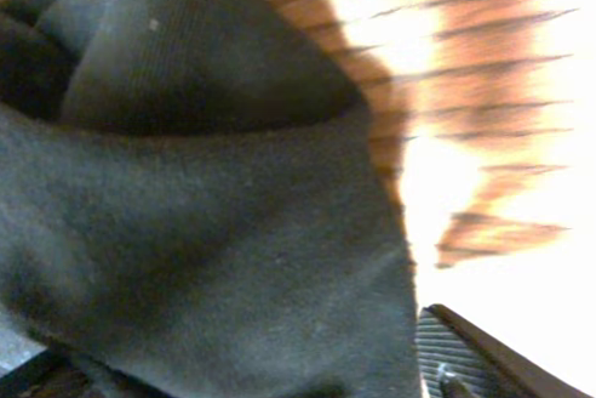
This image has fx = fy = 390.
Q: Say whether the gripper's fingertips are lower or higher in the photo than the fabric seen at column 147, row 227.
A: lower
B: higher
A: A
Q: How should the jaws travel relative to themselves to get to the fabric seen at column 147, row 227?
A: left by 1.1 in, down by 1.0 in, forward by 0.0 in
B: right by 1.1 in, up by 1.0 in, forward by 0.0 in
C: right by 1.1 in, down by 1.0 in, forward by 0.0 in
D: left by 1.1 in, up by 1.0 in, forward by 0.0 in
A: D
